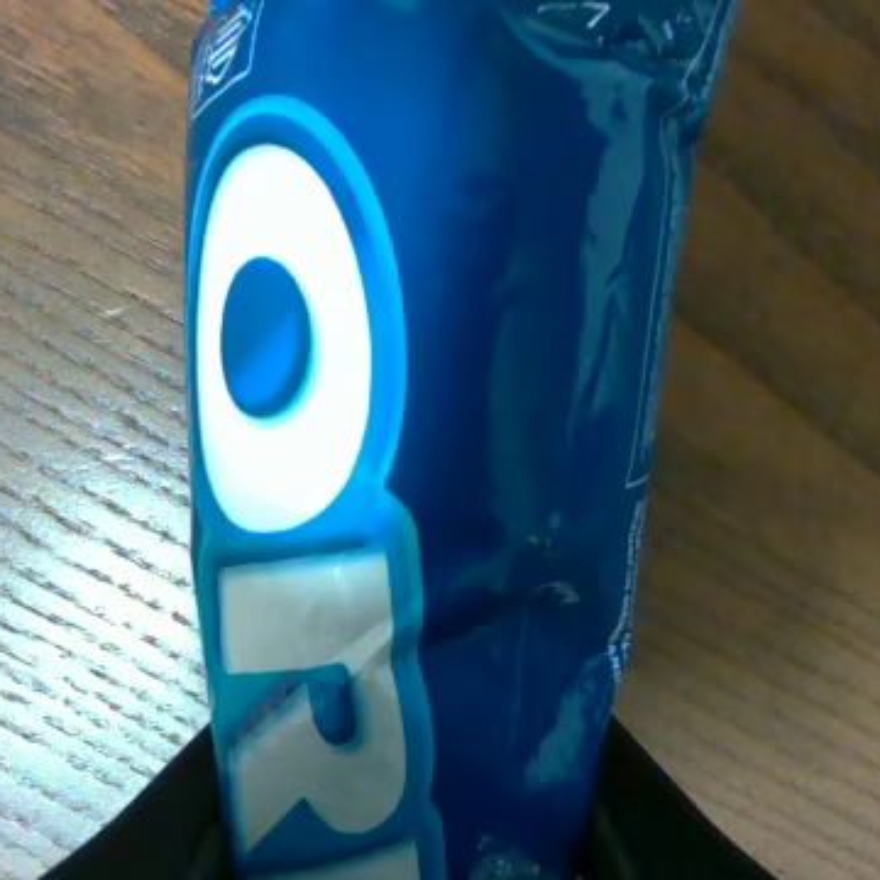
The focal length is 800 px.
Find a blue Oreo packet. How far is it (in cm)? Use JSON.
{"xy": [443, 143], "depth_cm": 5.7}
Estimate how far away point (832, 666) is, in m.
0.11
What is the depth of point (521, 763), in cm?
6.4
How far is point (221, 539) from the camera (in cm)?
6.5
